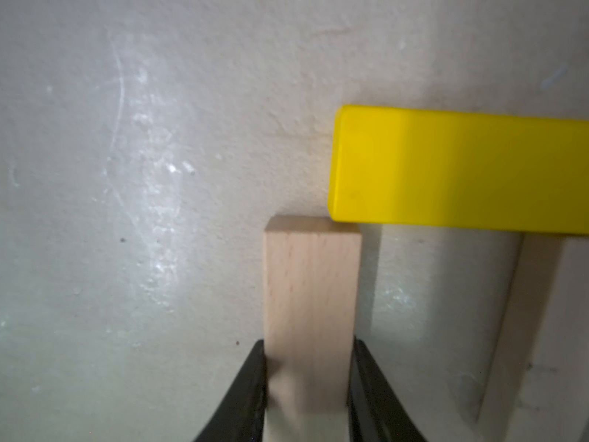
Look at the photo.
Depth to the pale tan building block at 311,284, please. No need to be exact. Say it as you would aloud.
Three inches.
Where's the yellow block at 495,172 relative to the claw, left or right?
Right.
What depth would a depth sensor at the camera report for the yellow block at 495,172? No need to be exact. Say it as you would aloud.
Three inches.
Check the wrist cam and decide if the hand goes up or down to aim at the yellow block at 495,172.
Up.
